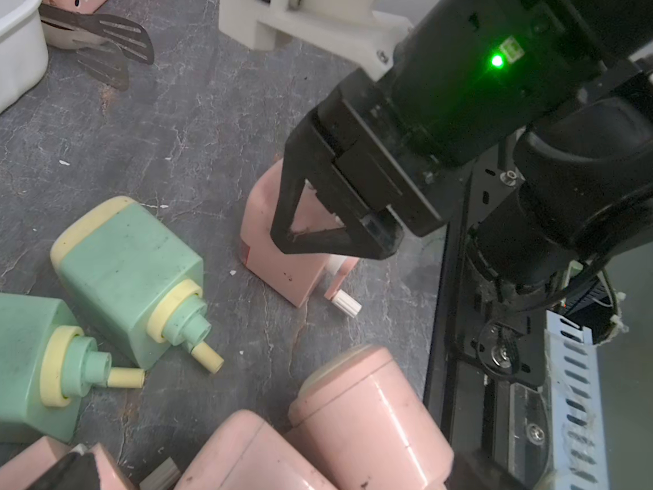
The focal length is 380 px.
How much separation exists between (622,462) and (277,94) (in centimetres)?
39.9

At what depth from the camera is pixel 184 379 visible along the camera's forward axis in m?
0.233

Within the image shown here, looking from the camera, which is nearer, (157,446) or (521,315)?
(157,446)

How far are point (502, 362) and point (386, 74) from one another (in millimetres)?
222

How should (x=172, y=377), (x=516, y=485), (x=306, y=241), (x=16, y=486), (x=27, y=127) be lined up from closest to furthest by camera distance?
(x=516, y=485)
(x=16, y=486)
(x=306, y=241)
(x=172, y=377)
(x=27, y=127)

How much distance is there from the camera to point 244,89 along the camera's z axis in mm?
388

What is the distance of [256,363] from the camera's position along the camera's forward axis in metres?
0.253

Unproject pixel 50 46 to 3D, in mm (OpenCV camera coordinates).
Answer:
(-274, -185, 342)

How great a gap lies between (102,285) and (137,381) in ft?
0.227

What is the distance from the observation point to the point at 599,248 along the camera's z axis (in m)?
0.269

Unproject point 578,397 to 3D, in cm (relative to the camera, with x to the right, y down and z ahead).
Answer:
(18.2, 10.5, 31.0)

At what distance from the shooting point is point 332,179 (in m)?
0.164

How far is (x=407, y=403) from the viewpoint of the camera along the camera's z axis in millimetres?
180

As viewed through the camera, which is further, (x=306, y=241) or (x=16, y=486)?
(x=306, y=241)

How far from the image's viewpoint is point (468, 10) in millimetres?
139

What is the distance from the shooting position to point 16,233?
0.802 ft

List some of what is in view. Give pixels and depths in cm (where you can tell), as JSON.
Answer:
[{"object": "metal utensil", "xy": [104, 46], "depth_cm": 32.7}, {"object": "separate pink sharpener", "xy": [266, 243]}]

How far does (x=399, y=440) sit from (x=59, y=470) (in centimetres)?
13.5
